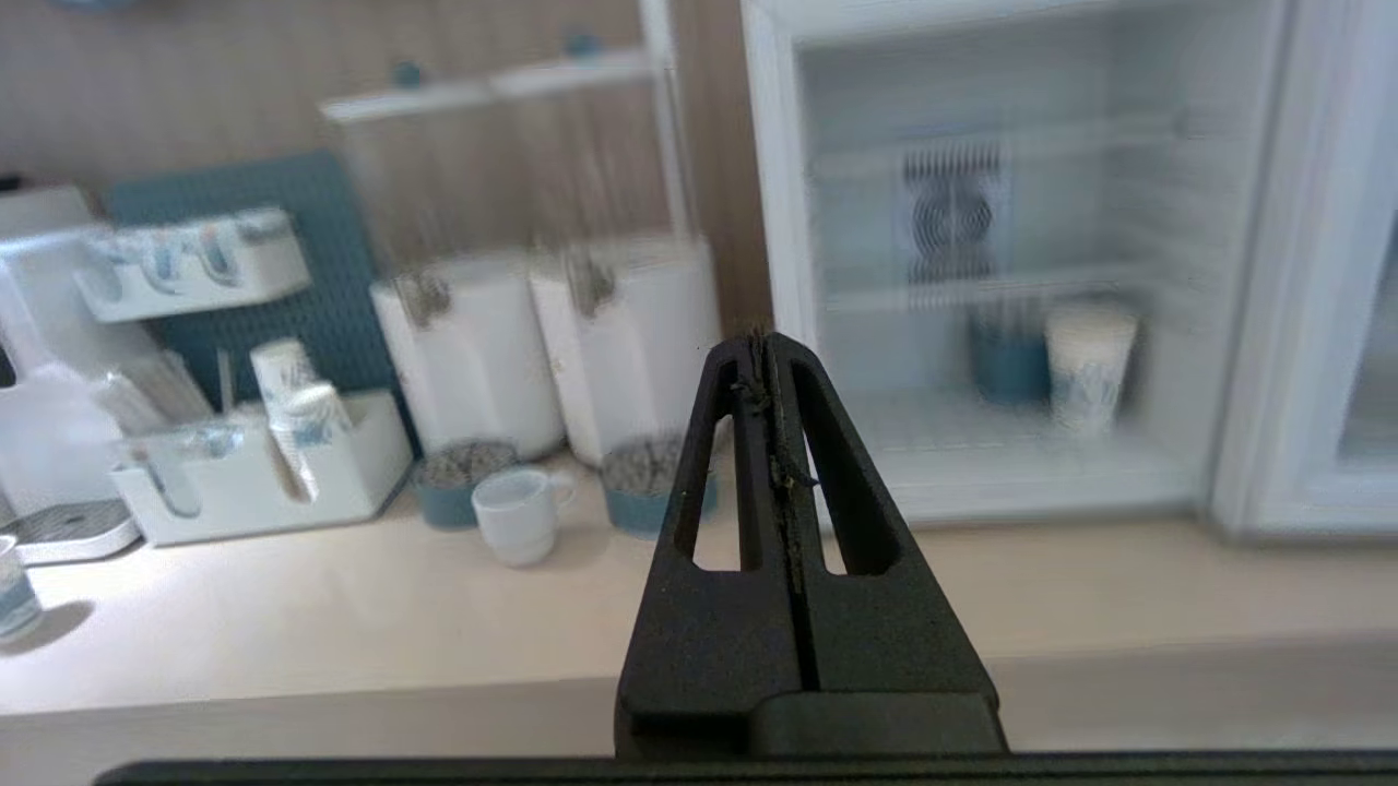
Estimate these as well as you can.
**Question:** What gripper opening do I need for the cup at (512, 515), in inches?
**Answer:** 3.1

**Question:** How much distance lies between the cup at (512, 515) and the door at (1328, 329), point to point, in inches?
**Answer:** 26.0

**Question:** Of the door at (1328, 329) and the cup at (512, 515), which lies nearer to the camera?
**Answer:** door

